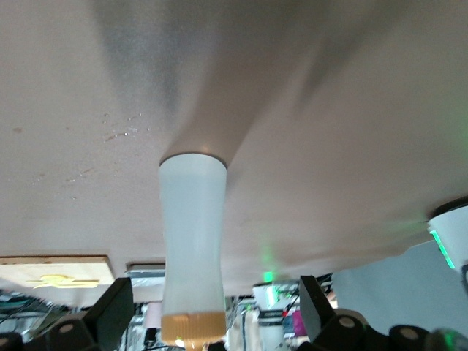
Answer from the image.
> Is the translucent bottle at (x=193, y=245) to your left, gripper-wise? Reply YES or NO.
YES
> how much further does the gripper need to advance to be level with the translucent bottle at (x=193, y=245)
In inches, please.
Around 3.1 inches
